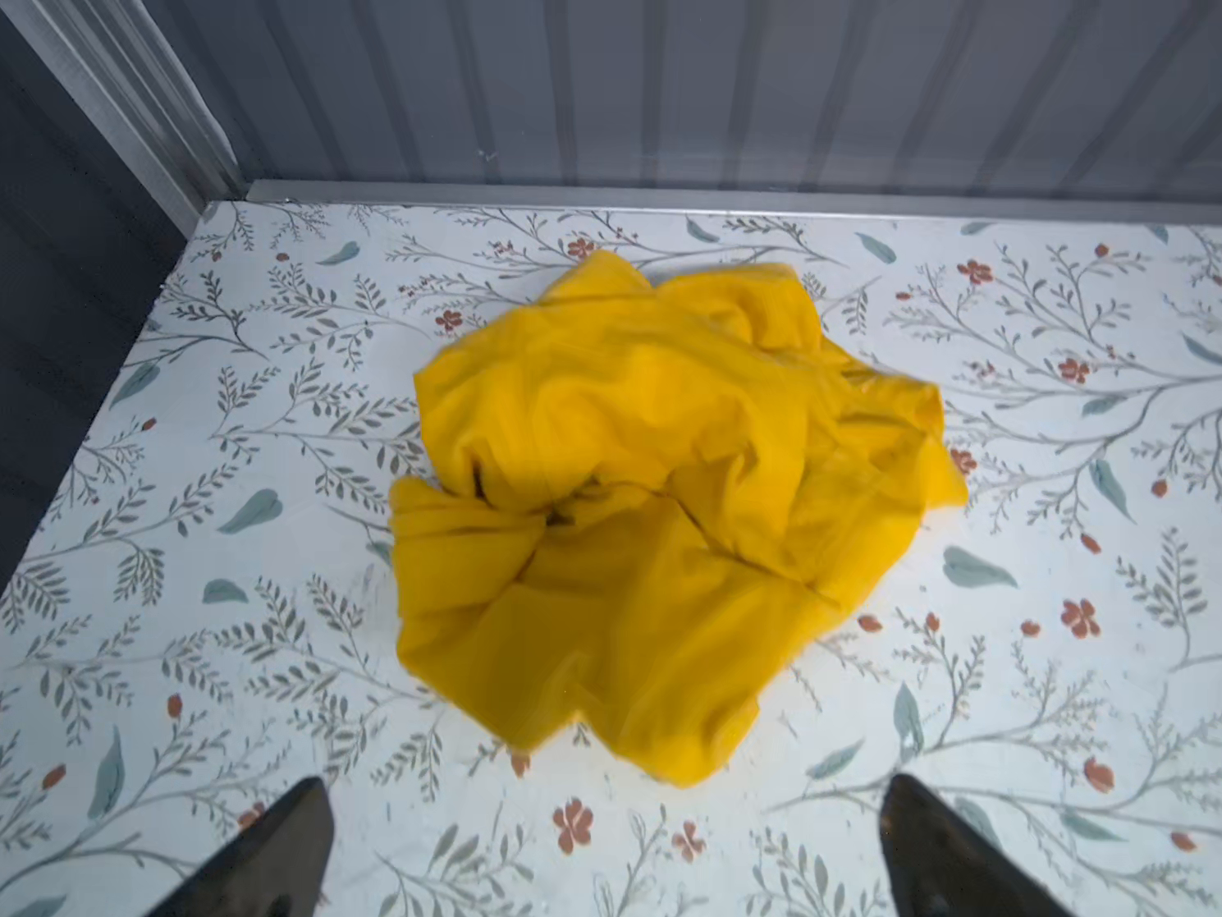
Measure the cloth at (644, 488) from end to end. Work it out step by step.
Real size ≈ 23.2 cm
Edge pixels: (450, 700), (813, 305)
Size in the image = √((813 − 450)² + (700 − 305)²) = 536 px
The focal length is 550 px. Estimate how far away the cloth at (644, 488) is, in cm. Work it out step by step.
Depth = focal length × real size ÷ size in the image = 550 × 23.2 ÷ 536 = 23.8 cm
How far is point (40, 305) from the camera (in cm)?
31.4
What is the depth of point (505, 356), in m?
0.21
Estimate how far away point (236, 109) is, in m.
0.38
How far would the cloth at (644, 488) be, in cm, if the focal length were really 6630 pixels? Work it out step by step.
Depth = focal length × real size ÷ size in the image = 6630 × 23.2 ÷ 536 = 287.0 cm
